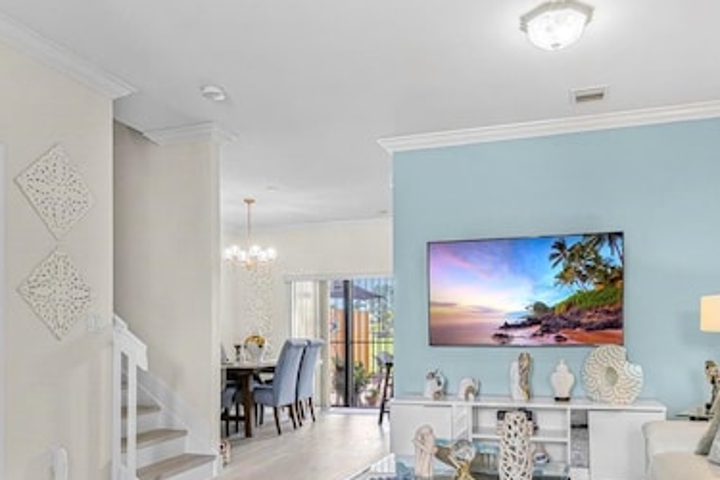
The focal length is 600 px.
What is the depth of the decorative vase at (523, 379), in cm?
443.4
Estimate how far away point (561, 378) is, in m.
4.301
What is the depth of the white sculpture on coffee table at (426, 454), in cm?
274.4
